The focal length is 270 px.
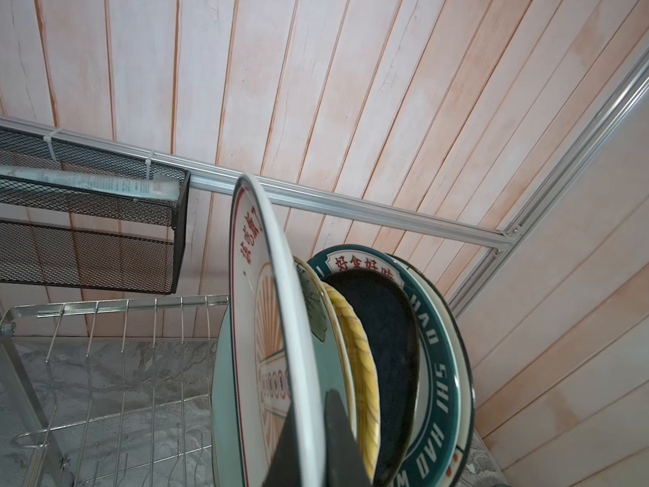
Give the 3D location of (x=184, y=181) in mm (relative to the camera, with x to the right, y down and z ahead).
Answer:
(-195, -80, 374)

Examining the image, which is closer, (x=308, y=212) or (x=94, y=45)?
(x=94, y=45)

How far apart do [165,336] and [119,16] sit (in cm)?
53.7

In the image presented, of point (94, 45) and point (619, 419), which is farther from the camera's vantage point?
point (619, 419)

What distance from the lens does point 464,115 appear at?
52.3 cm

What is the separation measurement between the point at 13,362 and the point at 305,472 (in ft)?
0.999

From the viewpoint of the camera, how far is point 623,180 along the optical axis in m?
0.555

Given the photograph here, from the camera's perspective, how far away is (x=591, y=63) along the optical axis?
0.520 m

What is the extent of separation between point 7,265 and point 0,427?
235 mm

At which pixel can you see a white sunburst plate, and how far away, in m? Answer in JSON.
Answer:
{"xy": [267, 304], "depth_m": 0.165}

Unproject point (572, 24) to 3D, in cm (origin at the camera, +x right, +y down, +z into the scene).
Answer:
(40.8, -33.8, 47.6)

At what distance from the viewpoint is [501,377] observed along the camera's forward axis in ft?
2.321

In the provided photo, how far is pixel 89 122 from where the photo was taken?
1.219 ft

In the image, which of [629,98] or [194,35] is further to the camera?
[629,98]

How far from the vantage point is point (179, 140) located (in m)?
0.416

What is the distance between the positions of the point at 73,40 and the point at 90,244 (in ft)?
0.940

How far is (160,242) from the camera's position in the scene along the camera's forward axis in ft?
1.612

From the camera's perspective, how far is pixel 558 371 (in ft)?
1.987
